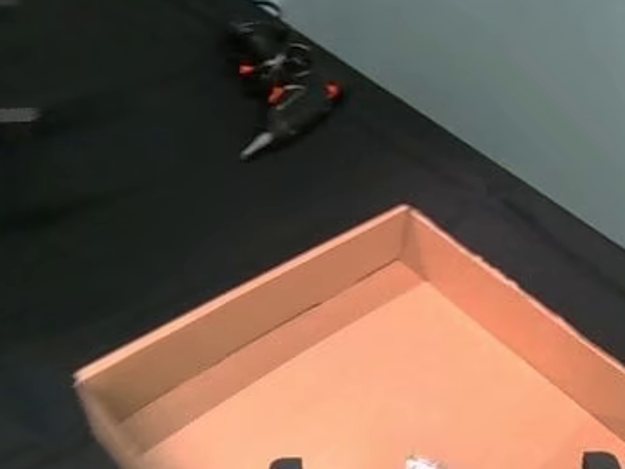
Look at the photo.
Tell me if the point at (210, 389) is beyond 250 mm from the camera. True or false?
true

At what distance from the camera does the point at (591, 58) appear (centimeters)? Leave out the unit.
70.8

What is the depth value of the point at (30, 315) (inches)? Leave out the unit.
14.8

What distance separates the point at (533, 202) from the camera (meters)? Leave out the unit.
0.472

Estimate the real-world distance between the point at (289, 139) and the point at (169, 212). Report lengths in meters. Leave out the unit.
0.113

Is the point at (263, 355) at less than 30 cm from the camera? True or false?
false

